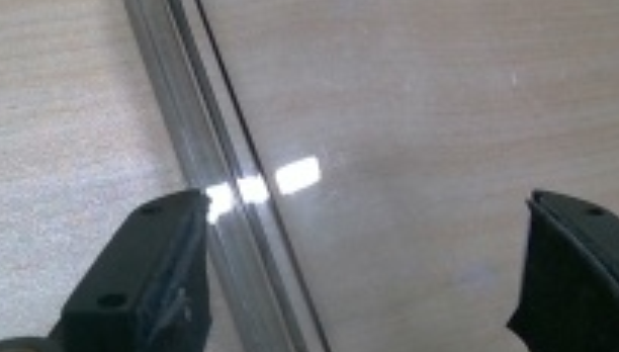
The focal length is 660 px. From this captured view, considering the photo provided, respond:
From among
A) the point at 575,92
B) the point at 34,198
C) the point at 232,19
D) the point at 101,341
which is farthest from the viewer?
the point at 575,92

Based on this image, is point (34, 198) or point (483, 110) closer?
point (34, 198)

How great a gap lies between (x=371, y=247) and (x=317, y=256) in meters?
0.01

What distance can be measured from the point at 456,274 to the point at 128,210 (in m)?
0.06

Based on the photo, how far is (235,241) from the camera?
0.368 feet

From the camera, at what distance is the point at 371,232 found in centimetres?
12.1

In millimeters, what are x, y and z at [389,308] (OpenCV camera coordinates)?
(14, 24, 117)

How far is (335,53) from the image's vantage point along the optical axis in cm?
13.1

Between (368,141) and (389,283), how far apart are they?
0.090ft

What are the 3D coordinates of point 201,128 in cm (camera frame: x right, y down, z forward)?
(-1.9, -0.8, 11.7)

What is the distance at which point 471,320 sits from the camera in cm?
12.2

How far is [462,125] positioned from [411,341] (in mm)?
46

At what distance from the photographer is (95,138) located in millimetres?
110

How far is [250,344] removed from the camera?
0.352 feet

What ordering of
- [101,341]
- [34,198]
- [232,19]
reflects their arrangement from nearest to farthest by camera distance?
[101,341] → [34,198] → [232,19]

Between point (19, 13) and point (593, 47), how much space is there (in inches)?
4.85

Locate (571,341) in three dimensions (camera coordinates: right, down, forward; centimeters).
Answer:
(3.1, 1.9, 7.6)

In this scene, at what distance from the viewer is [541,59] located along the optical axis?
5.84 inches

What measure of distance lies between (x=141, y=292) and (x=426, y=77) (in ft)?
0.29

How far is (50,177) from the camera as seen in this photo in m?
0.10

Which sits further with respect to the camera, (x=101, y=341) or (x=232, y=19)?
(x=232, y=19)

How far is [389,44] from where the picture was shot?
0.446 ft

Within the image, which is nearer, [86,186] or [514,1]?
[86,186]
